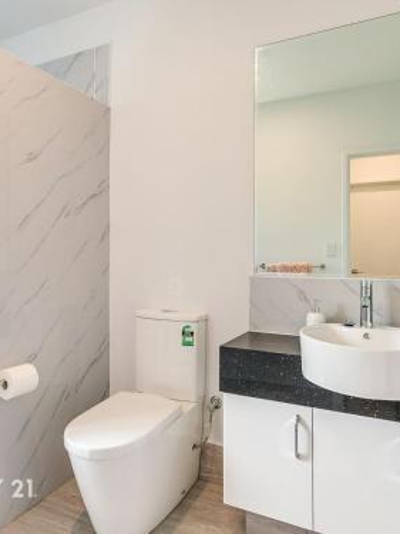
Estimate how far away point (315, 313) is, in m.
1.58
